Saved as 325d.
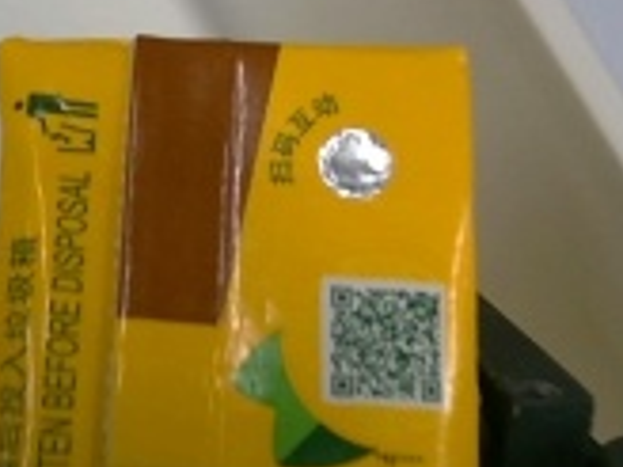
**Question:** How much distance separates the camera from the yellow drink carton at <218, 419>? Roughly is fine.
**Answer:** Around 70 millimetres

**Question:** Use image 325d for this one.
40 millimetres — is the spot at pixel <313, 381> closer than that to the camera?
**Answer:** No

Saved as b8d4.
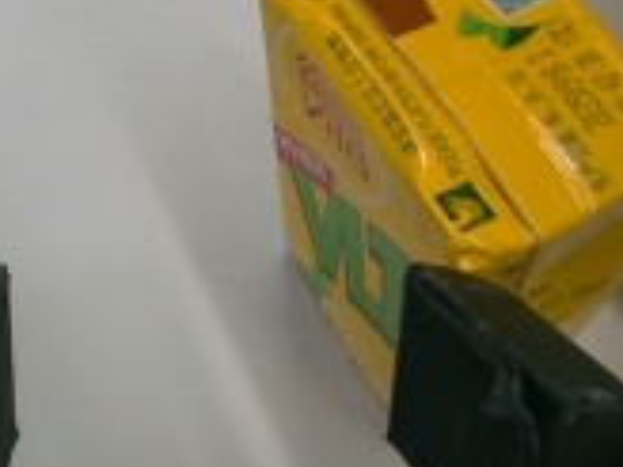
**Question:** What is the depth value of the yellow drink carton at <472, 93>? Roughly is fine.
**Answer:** Around 128 millimetres

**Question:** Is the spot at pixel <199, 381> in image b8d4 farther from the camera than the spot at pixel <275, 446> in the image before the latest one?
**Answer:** Yes

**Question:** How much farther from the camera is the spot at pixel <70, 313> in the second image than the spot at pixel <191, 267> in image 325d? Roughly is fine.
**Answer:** 156 millimetres

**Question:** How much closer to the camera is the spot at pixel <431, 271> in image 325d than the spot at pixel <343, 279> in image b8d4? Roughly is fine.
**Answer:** 103 millimetres

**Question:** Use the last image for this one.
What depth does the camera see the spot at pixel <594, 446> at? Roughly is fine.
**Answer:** Around 75 millimetres

